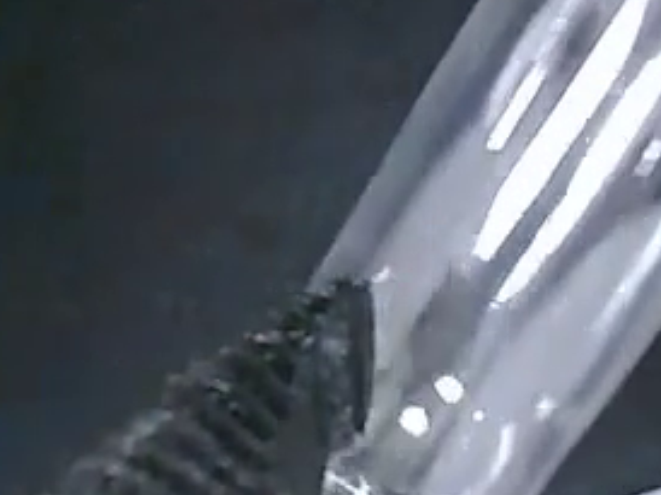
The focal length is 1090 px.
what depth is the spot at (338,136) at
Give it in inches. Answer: Estimated at 6.3 inches.
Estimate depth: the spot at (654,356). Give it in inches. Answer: Approximately 6.6 inches.
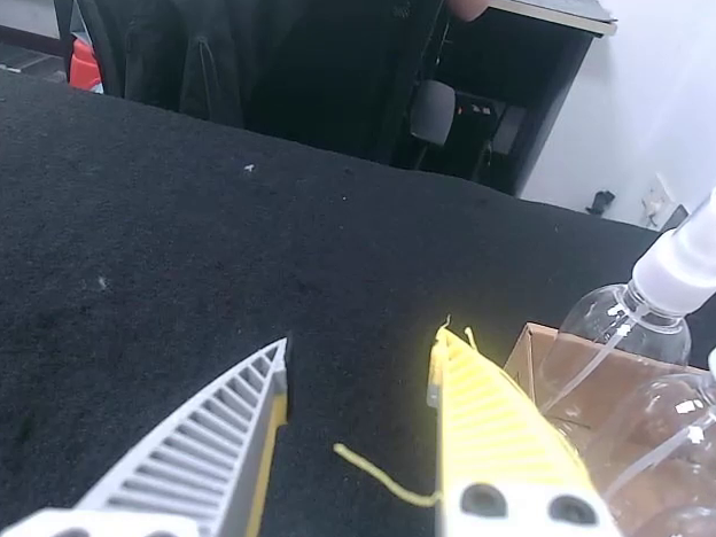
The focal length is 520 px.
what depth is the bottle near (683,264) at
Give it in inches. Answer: Estimated at 6.0 inches.
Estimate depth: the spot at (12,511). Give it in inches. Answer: Approximately 8.9 inches.
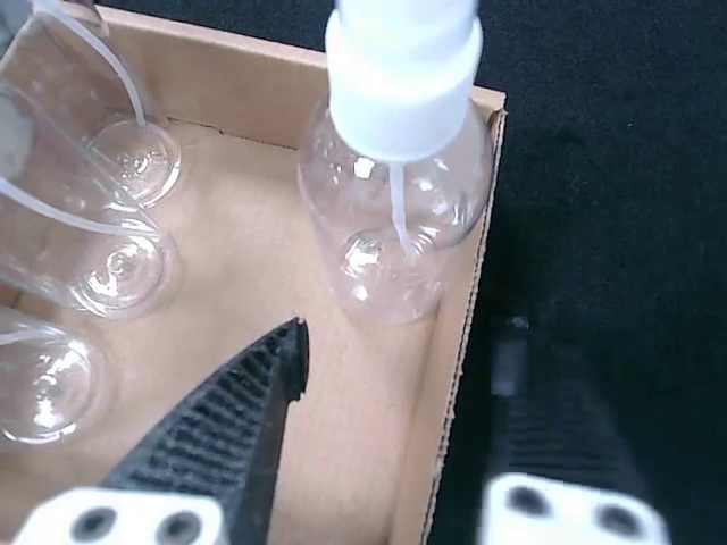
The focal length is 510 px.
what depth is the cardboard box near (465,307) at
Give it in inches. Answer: Estimated at 5.4 inches.
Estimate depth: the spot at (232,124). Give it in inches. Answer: Approximately 7.7 inches.
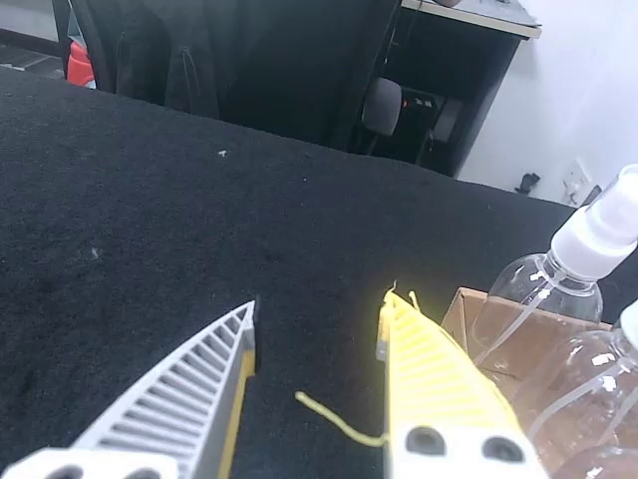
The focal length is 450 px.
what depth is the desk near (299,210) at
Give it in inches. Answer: Estimated at 17.5 inches.
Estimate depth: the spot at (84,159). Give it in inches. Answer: Approximately 17.6 inches.
